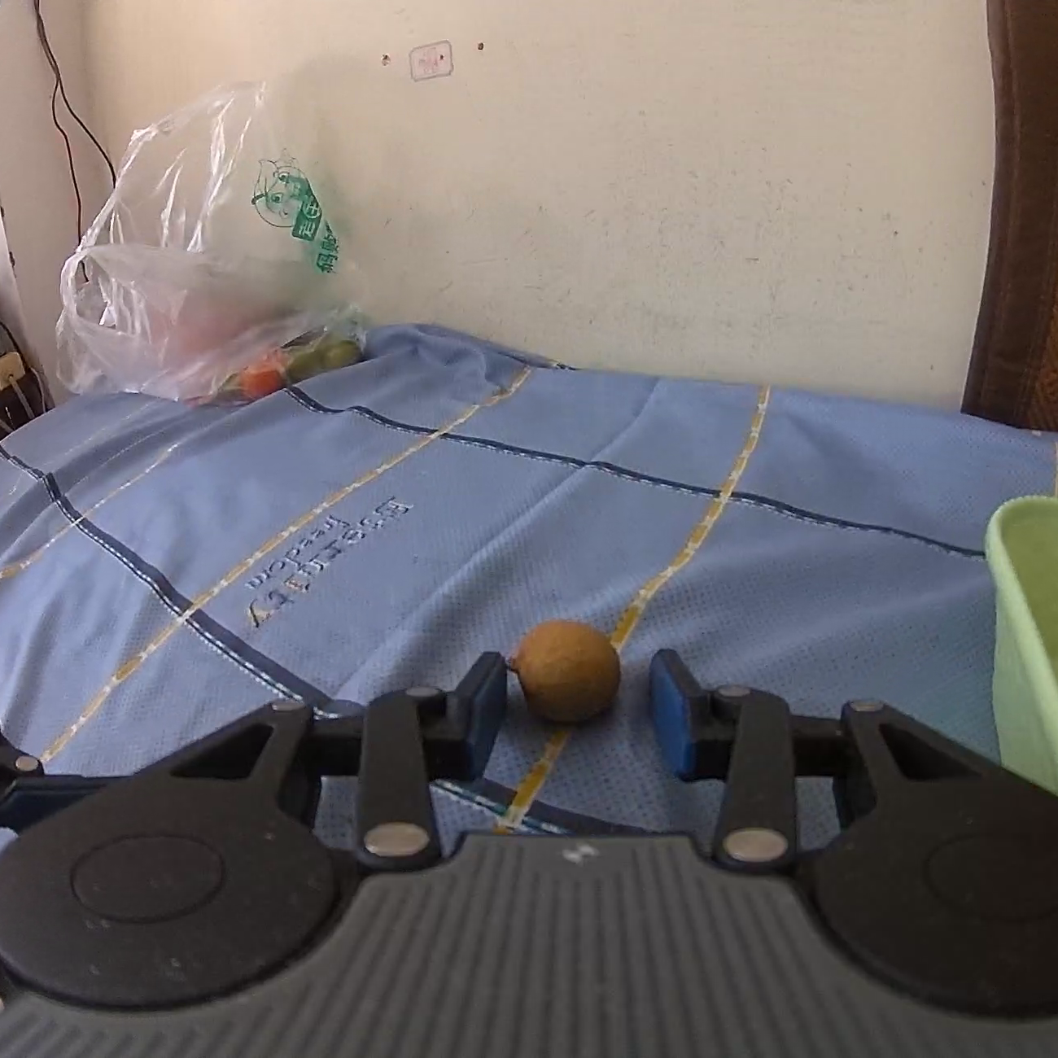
(1) If this photo were rotated a quarter turn clockwise, which part would the plastic bag near (x=212, y=259) end up in, bottom or top?
Solution: Top.
(2) If the robot kept only the right half of the image, would the part of the plastic bag near (x=212, y=259) still be visible?
Solution: No.
